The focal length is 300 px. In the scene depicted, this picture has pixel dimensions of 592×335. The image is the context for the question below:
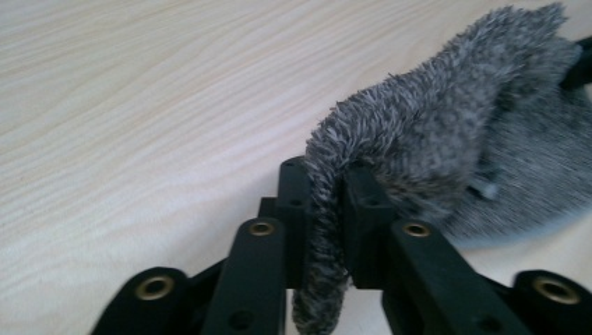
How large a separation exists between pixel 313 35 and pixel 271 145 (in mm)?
120

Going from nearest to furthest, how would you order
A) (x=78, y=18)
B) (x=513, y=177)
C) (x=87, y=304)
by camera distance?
(x=87, y=304) → (x=513, y=177) → (x=78, y=18)

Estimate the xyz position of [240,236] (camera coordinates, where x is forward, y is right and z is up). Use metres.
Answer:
(0.071, -0.013, -0.016)

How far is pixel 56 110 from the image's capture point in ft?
0.651

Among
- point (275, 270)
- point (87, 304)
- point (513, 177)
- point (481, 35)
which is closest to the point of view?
point (275, 270)

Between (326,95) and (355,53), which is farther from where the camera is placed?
(355,53)

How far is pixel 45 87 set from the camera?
20.7 cm

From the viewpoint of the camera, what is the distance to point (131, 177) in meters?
0.182

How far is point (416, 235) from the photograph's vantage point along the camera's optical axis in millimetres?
71

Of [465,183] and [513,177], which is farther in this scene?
[513,177]

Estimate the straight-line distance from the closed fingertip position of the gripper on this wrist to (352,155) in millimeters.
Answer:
17

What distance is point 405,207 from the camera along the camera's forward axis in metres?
0.165

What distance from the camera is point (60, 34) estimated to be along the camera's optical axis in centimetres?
23.1

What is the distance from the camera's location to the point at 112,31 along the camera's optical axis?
23.9 centimetres

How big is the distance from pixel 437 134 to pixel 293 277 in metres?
0.122

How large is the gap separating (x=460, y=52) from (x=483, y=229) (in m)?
0.104

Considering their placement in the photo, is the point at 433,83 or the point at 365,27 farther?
the point at 365,27

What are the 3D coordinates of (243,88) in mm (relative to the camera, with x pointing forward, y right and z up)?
(224, -39, 58)

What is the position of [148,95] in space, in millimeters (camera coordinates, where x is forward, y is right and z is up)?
(212, -104, 51)

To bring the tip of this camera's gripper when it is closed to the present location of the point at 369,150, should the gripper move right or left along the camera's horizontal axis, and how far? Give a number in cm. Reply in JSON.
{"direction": "right", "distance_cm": 2.0}

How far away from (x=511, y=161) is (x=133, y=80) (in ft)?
0.891

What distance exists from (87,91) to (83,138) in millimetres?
40

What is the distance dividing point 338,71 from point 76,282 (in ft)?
0.714

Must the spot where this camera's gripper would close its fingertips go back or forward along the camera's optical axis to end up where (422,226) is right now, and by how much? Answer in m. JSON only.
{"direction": "back", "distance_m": 0.040}

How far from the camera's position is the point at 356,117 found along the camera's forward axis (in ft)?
0.393

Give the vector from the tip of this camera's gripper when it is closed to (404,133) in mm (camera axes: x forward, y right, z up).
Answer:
(31, 42, 24)

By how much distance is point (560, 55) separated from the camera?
20.5 centimetres
